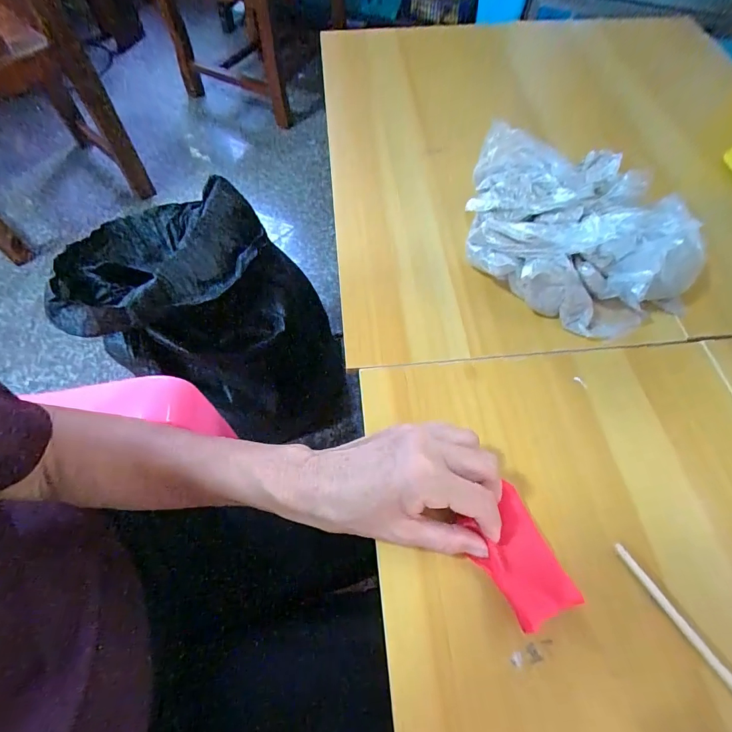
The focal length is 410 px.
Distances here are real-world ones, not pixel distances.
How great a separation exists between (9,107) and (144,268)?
1366mm

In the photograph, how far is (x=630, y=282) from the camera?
1.131 ft

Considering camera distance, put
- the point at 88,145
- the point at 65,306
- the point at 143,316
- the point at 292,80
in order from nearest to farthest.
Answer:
1. the point at 65,306
2. the point at 143,316
3. the point at 88,145
4. the point at 292,80

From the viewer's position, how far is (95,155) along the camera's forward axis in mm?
1377

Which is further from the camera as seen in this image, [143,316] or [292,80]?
[292,80]

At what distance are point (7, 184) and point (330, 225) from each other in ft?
3.436

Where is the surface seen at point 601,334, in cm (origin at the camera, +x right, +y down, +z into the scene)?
(21.0, -2.8, 36.3)

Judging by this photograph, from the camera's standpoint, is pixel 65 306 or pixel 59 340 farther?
pixel 59 340

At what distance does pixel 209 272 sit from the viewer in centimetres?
55.9

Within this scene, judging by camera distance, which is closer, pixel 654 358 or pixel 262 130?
pixel 654 358

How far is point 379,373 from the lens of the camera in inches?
13.68

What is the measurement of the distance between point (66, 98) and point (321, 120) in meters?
0.889

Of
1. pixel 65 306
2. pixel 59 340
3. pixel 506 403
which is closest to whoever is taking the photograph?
pixel 506 403

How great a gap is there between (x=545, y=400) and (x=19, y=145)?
1970mm

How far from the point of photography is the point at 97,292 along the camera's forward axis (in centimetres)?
58.0

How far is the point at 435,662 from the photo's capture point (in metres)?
0.253

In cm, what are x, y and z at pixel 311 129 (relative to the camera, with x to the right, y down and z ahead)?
(-25.2, -109.8, 188.6)

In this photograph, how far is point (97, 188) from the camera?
1.349 metres

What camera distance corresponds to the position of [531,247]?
34.7 cm

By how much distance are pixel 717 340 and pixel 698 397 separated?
60mm

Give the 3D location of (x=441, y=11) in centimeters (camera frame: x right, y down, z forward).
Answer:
(38.7, -182.8, 209.4)

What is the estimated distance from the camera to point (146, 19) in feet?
5.502

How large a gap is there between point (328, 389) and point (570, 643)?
486 mm
